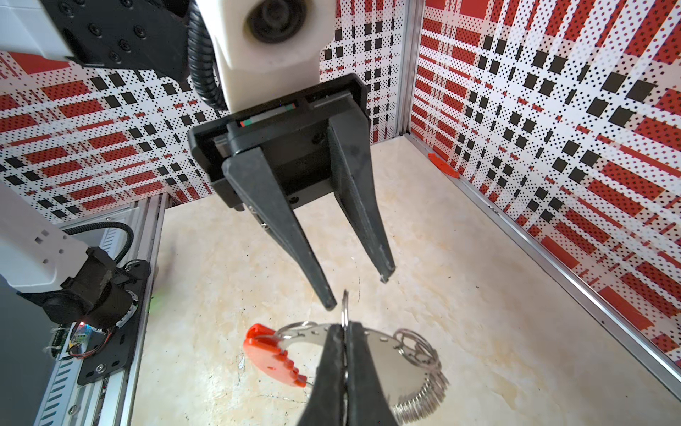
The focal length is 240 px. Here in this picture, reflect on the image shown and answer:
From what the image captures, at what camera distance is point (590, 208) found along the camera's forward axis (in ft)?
1.339

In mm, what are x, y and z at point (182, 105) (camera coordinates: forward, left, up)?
(553, 375, 222)

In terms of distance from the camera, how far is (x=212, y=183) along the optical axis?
0.432 ft

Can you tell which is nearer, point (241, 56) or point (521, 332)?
point (241, 56)

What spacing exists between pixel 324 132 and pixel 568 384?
0.467 metres

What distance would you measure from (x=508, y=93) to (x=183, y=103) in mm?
700

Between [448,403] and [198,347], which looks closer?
[448,403]

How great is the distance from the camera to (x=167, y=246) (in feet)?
1.770

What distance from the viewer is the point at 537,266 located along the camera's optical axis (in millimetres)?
449

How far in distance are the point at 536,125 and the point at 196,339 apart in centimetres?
70.4

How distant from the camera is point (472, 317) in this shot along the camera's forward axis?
39.9 centimetres

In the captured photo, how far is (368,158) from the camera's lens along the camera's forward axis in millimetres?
125

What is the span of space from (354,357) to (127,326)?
1.743 ft

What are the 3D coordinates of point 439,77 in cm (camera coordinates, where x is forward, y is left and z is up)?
(61.7, -24.5, 31.7)

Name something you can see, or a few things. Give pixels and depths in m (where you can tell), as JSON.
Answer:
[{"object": "lone red-orange strip", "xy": [443, 169], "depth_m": 0.663}, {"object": "metal crescent", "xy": [390, 354]}, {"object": "red-orange segment", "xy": [269, 354]}]

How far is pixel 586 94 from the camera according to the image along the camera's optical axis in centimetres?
36.4

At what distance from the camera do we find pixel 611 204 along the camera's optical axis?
0.380m
